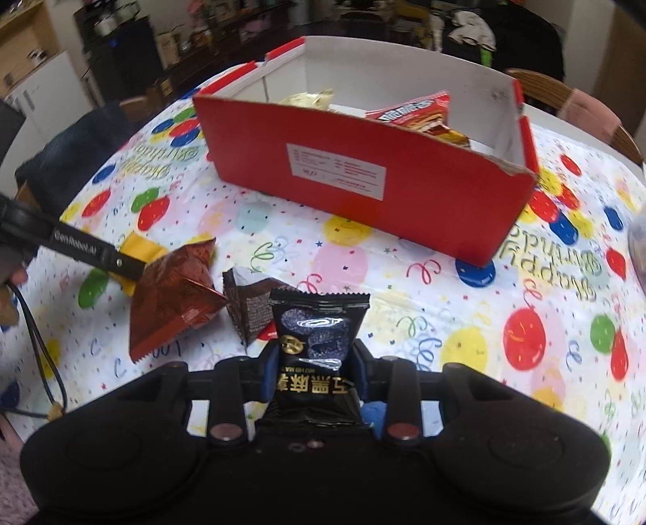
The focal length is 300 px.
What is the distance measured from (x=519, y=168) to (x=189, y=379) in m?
0.19

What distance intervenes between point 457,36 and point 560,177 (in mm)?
1570

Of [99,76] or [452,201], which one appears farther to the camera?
[99,76]

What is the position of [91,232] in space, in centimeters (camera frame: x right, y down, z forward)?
(-27.7, -5.3, 29.2)

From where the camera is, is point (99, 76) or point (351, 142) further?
point (99, 76)

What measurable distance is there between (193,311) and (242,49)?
3736 mm

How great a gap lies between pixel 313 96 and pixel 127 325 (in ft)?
0.96

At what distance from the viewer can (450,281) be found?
225 mm

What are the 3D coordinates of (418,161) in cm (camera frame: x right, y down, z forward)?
(6.5, -7.3, 17.5)

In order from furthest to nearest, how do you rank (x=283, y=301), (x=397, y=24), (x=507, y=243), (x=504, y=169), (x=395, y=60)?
(x=397, y=24) → (x=395, y=60) → (x=507, y=243) → (x=504, y=169) → (x=283, y=301)

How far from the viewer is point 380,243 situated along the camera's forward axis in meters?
0.25

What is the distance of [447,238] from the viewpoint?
22.3 centimetres

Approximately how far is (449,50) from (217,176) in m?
1.76

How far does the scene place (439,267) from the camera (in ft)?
0.76

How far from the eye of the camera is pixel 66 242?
134mm

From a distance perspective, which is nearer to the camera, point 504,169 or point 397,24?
point 504,169

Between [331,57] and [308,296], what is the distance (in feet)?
1.19

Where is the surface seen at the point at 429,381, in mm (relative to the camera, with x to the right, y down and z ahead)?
(36, 34, 87)

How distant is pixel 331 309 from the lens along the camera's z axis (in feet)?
0.38

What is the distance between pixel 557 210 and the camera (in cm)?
26.0

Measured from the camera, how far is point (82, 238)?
146 mm

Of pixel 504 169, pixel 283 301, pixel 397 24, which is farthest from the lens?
pixel 397 24

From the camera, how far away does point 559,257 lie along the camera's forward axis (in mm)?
229
